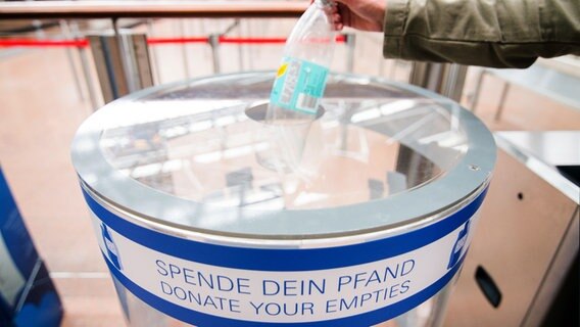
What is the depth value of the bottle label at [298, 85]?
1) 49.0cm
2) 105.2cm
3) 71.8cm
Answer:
3) 71.8cm
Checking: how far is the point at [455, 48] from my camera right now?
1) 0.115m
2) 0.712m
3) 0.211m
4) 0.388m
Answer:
2) 0.712m
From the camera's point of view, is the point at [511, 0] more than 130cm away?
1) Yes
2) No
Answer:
2) No
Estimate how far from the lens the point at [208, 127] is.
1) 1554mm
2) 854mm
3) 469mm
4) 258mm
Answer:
2) 854mm
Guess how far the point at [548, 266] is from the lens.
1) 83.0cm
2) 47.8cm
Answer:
1) 83.0cm
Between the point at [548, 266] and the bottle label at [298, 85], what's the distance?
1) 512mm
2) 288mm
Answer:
1) 512mm
